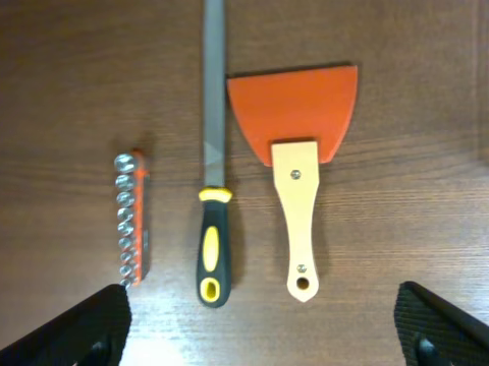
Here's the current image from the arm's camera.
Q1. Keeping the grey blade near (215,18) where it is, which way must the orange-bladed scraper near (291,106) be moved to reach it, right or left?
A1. Left

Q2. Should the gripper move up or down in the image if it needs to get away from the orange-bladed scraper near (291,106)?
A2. Down

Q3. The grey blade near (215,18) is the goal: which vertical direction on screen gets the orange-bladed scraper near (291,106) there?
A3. Up

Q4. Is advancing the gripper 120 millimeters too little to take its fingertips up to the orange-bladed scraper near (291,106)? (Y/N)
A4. Y

